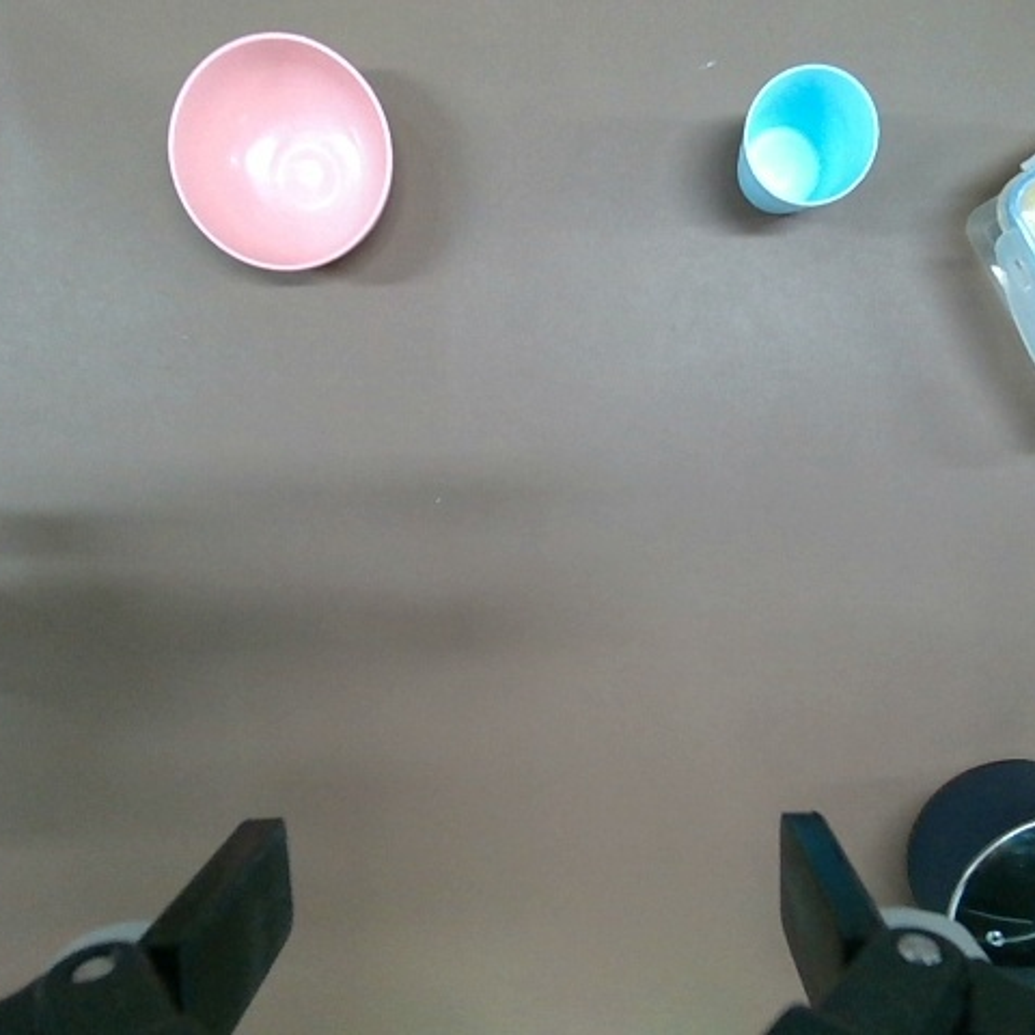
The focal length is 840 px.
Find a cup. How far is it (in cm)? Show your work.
Pixel: (811, 130)
Edge pixels: (808, 65), (808, 208)
Size in pixels = 208 − 65 = 143 px
Real size ≈ 8.9 cm
Depth = focal length × real size / size in pixels = 840 × 8.9 / 143 = 52.3 cm
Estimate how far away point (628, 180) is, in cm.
54.7
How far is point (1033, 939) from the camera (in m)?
0.609
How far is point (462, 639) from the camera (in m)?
0.603
